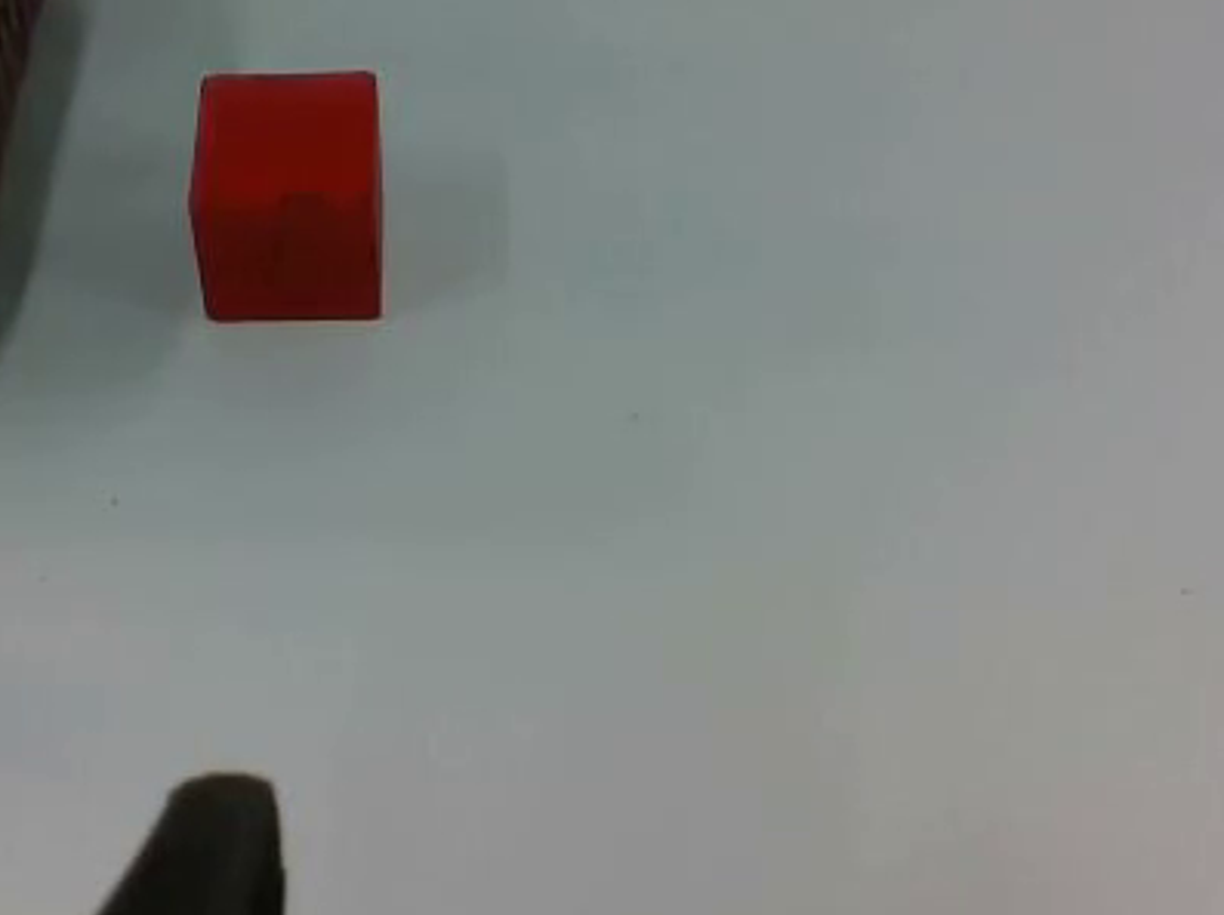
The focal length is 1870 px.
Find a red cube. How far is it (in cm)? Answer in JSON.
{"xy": [288, 146], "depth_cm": 49.3}
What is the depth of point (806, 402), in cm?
49.5
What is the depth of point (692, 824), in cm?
41.9
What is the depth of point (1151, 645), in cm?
44.4
